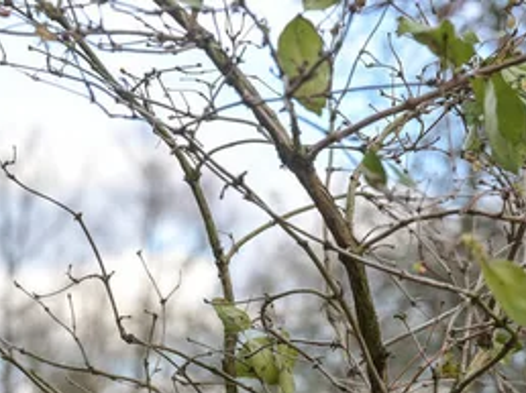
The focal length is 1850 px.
How far does the green leaf at (304, 64) lie from the point of view of this shot in cm? Reply in plain English.
The green leaf at (304, 64) is at a depth of 100.0 centimetres.
Okay, and how long is the green leaf at (304, 64) in cm? Reply in plain English.
End to end, the green leaf at (304, 64) spans about 5.2 centimetres.
Can the hand, opened 1 centimetre, get around the green leaf at (304, 64)? Yes or no?
No.
